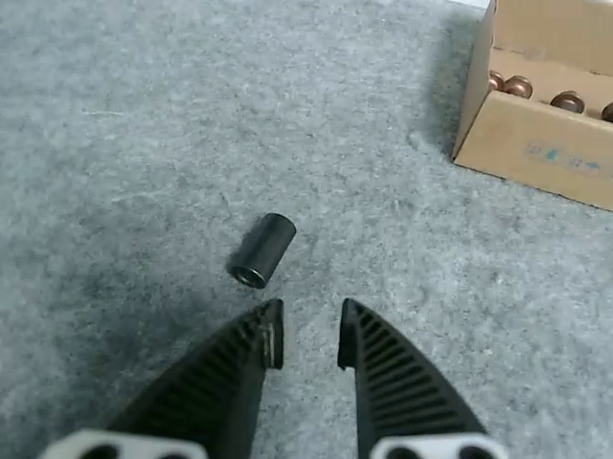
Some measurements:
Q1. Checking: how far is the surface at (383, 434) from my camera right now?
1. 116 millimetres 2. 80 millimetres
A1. 2

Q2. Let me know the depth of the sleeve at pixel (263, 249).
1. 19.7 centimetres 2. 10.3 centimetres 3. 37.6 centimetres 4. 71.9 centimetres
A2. 1

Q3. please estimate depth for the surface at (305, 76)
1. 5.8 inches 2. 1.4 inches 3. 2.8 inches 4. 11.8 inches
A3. 4

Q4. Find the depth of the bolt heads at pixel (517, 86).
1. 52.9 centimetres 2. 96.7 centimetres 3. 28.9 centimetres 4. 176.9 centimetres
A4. 3

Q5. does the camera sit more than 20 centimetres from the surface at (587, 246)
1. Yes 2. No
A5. 1

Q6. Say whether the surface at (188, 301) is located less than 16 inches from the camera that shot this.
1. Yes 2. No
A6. 1

